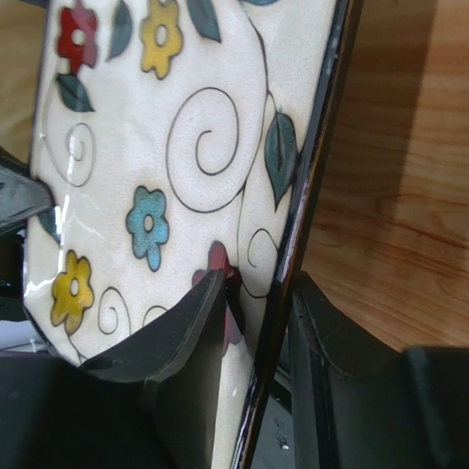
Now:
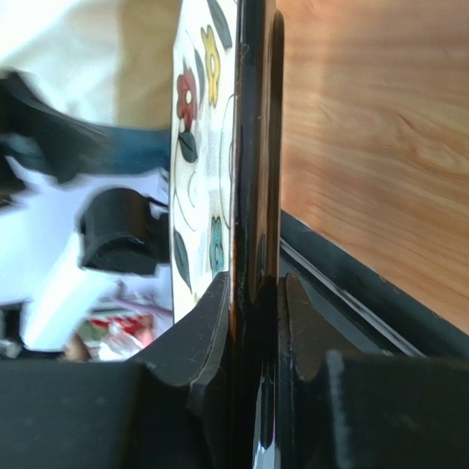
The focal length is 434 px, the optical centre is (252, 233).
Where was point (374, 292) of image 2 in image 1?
hidden
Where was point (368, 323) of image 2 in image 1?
hidden
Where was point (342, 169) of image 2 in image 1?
hidden
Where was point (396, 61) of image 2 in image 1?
hidden
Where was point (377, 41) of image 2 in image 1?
hidden
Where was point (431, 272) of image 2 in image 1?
hidden
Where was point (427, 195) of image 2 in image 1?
hidden
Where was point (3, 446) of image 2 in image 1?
on the gripper
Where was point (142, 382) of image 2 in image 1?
on the gripper
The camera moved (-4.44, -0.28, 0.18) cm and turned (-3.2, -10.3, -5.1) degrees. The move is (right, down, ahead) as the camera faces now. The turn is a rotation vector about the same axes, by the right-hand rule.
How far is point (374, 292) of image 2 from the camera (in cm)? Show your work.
In image 1: hidden, so can't triangulate
Depth by eye ≈ 26.6 cm
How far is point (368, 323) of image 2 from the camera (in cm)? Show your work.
In image 1: hidden, so can't triangulate
Depth by eye ≈ 27.0 cm
